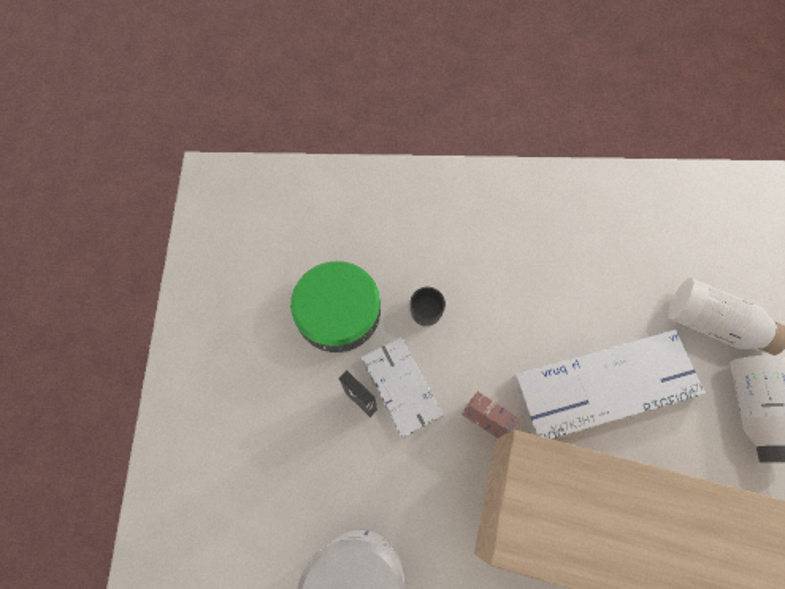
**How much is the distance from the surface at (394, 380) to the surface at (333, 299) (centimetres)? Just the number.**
9.5

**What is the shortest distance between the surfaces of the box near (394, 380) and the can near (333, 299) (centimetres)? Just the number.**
1.1

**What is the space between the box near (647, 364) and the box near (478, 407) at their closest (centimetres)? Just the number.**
1.8

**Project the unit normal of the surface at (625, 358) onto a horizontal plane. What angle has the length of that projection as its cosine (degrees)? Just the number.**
90

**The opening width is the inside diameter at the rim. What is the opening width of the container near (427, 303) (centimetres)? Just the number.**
3.1

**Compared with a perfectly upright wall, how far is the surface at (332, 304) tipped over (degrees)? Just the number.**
90

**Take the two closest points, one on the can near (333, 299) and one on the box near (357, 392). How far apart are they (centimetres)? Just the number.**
3.4

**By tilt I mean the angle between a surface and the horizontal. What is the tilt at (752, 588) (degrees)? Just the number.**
0

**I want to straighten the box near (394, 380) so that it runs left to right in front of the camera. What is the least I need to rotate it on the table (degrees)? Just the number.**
63

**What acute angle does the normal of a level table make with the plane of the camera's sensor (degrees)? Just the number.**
70

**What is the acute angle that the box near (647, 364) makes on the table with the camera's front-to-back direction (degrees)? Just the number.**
75

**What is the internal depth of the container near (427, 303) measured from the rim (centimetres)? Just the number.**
2.1

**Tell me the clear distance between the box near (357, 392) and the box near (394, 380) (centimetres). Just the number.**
0.8

